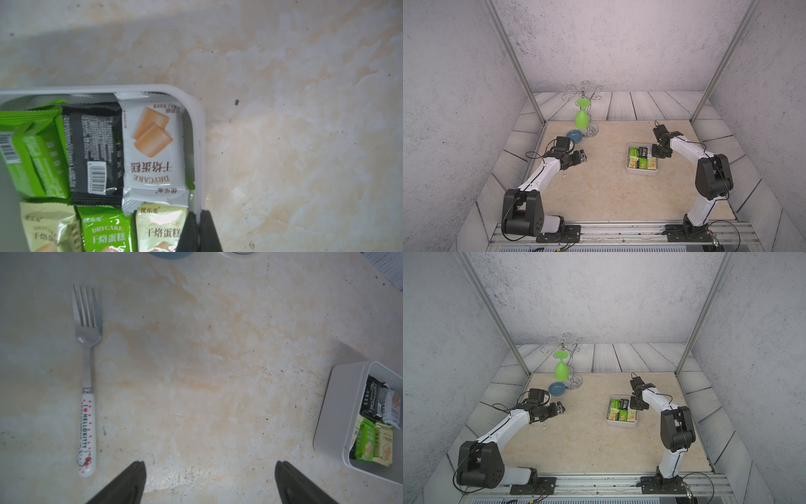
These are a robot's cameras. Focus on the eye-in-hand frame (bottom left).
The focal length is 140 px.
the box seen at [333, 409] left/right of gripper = Right
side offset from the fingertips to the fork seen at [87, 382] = Left: 12.4 centimetres
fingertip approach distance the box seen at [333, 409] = 16.1 centimetres
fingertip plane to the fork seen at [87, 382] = 7.2 centimetres
